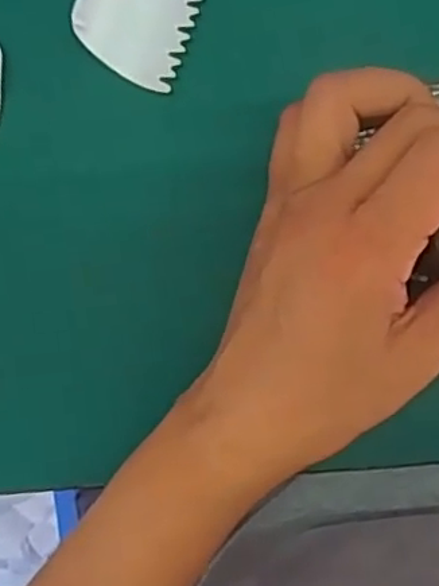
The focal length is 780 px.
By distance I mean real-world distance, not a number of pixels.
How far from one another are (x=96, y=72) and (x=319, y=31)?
3.49 inches

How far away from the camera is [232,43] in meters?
0.29

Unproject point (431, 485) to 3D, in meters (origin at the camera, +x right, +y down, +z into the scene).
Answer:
(0.104, 0.094, 0.386)

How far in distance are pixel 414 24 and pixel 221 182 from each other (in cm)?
10.4

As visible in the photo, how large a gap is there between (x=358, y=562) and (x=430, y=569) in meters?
0.03

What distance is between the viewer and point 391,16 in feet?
1.01

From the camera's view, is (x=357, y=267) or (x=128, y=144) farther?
(x=128, y=144)

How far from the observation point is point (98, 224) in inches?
11.86

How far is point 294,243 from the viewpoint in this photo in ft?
0.80

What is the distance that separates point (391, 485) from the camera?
0.39m

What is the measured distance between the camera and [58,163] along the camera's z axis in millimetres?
300

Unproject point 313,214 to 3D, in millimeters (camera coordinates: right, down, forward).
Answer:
(29, -25, 243)

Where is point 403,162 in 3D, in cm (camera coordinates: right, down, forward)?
(5.7, -4.0, 23.7)

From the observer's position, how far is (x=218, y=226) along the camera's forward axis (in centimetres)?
30.3

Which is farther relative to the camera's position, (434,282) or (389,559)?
(389,559)

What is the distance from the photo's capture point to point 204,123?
296mm

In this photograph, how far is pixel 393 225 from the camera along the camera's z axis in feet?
0.76

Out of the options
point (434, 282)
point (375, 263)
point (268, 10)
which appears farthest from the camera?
point (268, 10)

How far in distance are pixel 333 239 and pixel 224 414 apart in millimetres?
74

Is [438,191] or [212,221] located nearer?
[438,191]

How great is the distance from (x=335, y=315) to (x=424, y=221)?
39 mm

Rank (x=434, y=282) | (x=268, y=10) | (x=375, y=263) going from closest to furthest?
(x=375, y=263) → (x=434, y=282) → (x=268, y=10)

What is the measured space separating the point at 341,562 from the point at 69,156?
192mm
